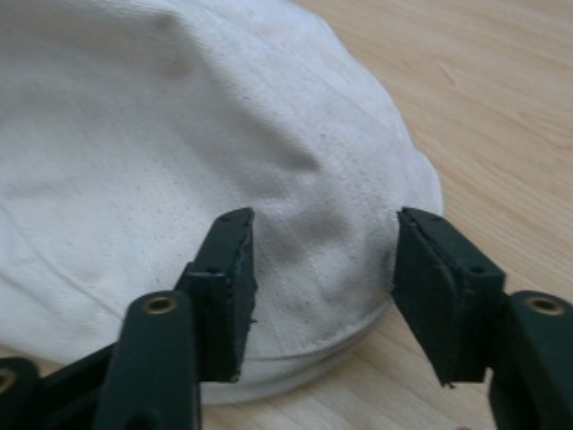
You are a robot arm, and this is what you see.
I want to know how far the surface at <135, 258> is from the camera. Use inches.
about 3.9 inches
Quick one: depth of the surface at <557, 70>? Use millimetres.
about 219 millimetres
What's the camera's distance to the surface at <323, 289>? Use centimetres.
about 8.9 centimetres
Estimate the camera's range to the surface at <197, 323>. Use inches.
about 2.7 inches
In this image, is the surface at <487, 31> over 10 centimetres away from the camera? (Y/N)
Y
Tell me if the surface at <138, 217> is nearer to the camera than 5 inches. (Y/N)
Y
